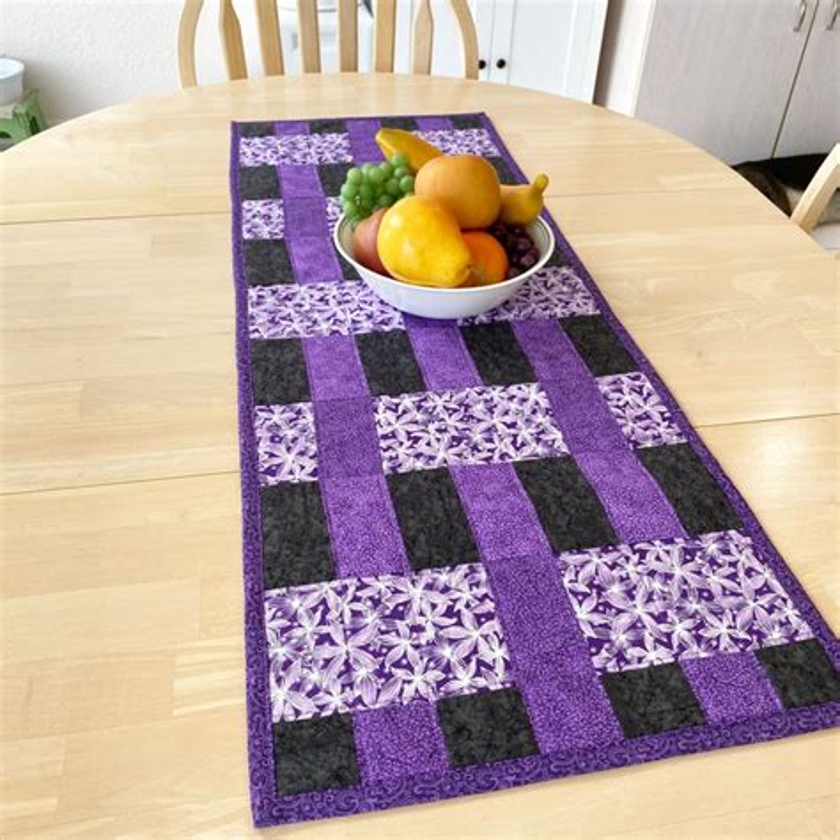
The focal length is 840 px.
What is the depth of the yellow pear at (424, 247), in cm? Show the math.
Edges: (377, 253), (470, 253)
Actual size: about 9.8 cm
Size in pixels = 470 - 377 = 93 px
Distance from the camera = focal length * actual size / size in pixels = 840 * 9.8 / 93 = 88.5 cm
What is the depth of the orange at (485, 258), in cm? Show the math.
Edges: (485, 231), (485, 285)
Actual size: about 6.1 cm
Size in pixels = 285 - 231 = 54 px
Distance from the camera = focal length * actual size / size in pixels = 840 * 6.1 / 54 = 94.9 cm
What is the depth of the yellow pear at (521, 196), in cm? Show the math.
Edges: (547, 175), (502, 221)
Actual size: about 7.6 cm
Size in pixels = sqrt((547 - 502)^2 + (221 - 175)^2) = 64 px
Distance from the camera = focal length * actual size / size in pixels = 840 * 7.6 / 64 = 99.8 cm
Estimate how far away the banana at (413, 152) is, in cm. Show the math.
Edges: (379, 129), (440, 155)
Actual size: about 8.3 cm
Size in pixels = sqrt((440 - 379)^2 + (155 - 129)^2) = 66 px
Distance from the camera = focal length * actual size / size in pixels = 840 * 8.3 / 66 = 105.6 cm
